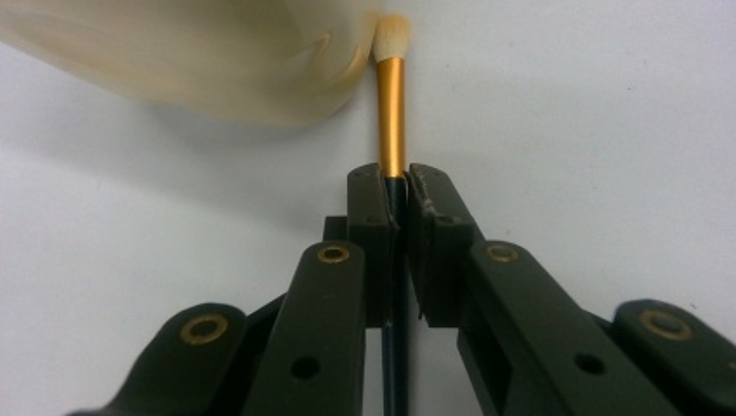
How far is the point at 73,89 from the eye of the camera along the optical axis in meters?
0.127

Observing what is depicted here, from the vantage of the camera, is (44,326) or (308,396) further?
(44,326)

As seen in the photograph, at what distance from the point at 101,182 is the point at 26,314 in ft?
0.162

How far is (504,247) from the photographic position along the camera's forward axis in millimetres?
77

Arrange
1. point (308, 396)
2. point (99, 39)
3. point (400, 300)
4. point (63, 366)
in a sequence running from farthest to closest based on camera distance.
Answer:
point (63, 366) > point (400, 300) > point (99, 39) > point (308, 396)

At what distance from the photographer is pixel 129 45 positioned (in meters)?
0.066

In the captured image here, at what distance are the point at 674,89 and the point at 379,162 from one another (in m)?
0.086

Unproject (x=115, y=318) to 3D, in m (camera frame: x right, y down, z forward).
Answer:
(-0.080, 0.035, 0.119)

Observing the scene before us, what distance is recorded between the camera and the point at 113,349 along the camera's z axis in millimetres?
118

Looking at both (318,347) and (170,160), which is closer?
(318,347)

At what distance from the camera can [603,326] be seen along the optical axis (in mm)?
63

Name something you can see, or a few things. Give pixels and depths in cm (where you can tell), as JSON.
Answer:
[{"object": "cream square cup", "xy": [200, 59]}, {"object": "brush", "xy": [391, 104], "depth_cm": 11.2}]

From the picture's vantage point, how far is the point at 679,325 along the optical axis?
0.058 m

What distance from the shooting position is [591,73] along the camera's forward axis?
10.9 centimetres

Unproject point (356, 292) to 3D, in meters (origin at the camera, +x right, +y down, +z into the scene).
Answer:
(-0.002, 0.014, 0.062)

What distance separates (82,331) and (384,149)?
11.2 centimetres

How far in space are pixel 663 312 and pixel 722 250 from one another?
6.3 centimetres

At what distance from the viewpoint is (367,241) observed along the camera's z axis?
0.251 feet
